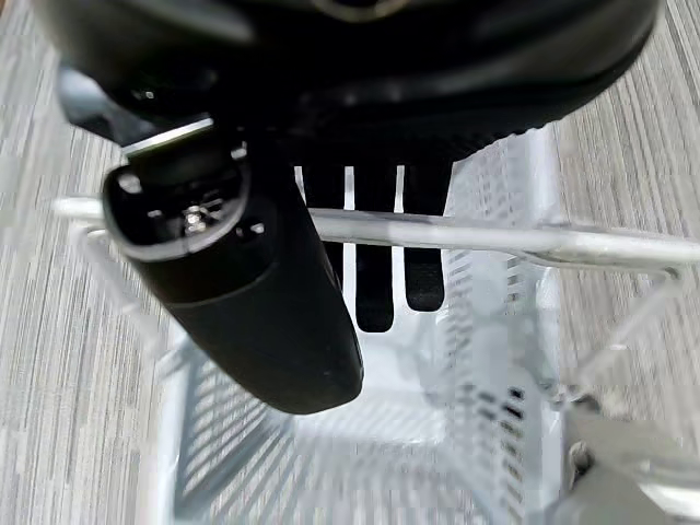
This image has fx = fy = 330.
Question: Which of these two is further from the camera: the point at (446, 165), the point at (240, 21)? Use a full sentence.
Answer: Between the point at (446, 165) and the point at (240, 21), the greater distance from the camera belongs to the point at (446, 165).

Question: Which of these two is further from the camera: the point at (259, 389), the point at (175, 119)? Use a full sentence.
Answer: Between the point at (259, 389) and the point at (175, 119), the greater distance from the camera belongs to the point at (259, 389).

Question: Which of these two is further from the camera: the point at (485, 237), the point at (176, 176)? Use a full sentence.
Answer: Between the point at (485, 237) and the point at (176, 176), the greater distance from the camera belongs to the point at (485, 237).

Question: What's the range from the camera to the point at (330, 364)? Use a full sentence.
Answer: The estimated depth of the point at (330, 364) from the camera is 3.1 inches.

